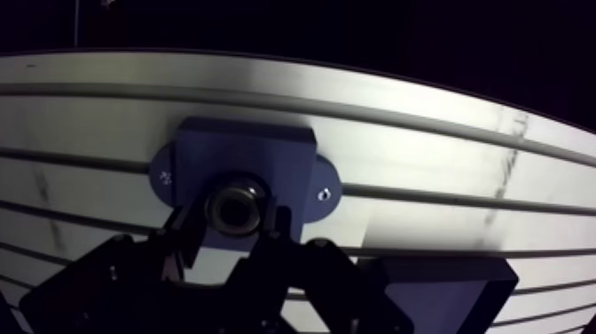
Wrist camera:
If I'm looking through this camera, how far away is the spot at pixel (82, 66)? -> around 17.2 cm
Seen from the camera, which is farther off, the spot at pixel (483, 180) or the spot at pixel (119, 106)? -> the spot at pixel (483, 180)
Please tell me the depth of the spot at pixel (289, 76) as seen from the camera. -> around 18.3 cm
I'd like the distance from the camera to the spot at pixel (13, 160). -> around 19.5 cm
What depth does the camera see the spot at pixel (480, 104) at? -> around 19.2 cm
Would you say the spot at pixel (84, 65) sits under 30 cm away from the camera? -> yes
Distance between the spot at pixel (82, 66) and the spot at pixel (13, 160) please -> around 10.4 cm
